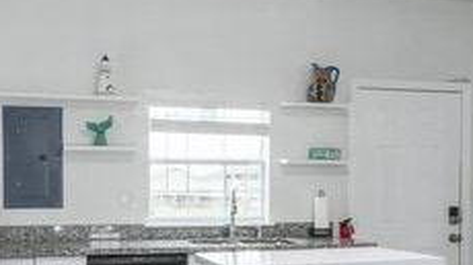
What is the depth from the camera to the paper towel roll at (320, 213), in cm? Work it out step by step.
Opposite edges: (321, 190), (321, 231)
Real size across the line of sight ≈ 30.9 cm
Apparent size = 231 − 190 = 41 px
Focal length ≈ 640 px
Depth = focal length × real size ÷ apparent size = 640 × 30.9 ÷ 41 = 482.3 cm
